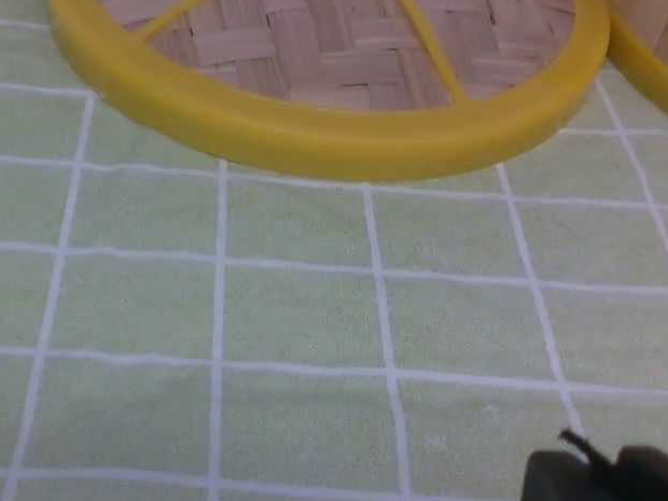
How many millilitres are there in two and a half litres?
There are 2,500 millilitres in two and a half litres.
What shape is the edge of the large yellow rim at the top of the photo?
It is curved, like part of a circle or oval.
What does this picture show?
A pale green surface with a grid of white lines, with yellow-rimmed woven items at the top and part of a dark object in the lower right corner.
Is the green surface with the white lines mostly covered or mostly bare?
Mostly bare.
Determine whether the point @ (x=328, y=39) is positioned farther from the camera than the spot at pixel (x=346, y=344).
Yes.
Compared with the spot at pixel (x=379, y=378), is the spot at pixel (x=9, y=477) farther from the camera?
No.
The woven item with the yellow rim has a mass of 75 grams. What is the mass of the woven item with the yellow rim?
Its mass is 75 grams.
